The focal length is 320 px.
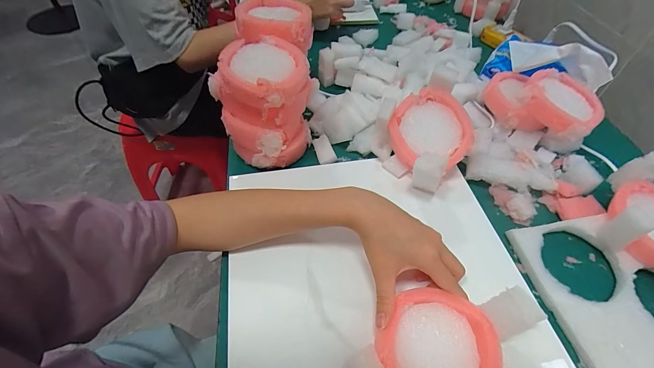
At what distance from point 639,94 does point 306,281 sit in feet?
2.261

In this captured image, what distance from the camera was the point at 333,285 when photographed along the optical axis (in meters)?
0.317

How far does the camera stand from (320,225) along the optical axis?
0.979 feet

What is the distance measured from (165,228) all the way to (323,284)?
166mm

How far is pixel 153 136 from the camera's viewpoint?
828 mm

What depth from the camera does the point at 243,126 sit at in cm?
38.2

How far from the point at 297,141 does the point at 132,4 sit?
38.1 cm

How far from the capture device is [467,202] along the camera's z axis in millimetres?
372

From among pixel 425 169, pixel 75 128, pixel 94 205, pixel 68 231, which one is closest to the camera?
pixel 68 231

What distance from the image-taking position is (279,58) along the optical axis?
37.5 cm

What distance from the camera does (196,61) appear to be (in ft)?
1.849

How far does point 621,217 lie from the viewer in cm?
32.3

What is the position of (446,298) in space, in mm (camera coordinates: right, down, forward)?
(107, 102, 281)

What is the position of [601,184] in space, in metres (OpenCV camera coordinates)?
(0.342, 0.000, 0.392)

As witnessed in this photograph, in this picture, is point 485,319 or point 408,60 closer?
point 485,319

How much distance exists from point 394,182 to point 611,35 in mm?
566

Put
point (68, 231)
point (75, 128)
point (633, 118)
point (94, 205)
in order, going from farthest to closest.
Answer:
point (75, 128)
point (633, 118)
point (94, 205)
point (68, 231)

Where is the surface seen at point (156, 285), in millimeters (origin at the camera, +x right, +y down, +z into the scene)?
(-573, 341, 1057)

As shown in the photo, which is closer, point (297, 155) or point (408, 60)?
point (297, 155)

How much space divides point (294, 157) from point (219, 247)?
154 millimetres

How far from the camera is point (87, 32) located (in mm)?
671

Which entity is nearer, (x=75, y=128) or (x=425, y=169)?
(x=425, y=169)

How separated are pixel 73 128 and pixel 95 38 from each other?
3.718 ft
